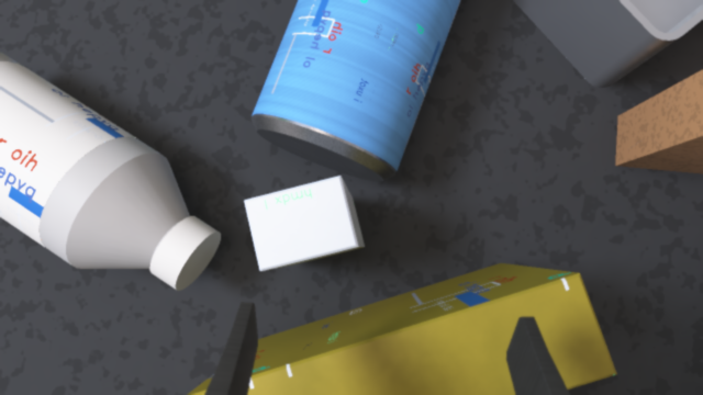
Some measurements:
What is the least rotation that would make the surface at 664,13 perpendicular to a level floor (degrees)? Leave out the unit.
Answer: 90
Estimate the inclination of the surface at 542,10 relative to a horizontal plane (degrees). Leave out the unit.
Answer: 90
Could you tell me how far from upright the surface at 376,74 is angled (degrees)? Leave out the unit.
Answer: 66
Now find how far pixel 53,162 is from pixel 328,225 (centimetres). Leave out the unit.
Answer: 11
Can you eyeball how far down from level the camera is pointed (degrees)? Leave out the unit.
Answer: 83
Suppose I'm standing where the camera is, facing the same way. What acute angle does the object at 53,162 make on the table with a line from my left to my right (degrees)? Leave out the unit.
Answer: 32
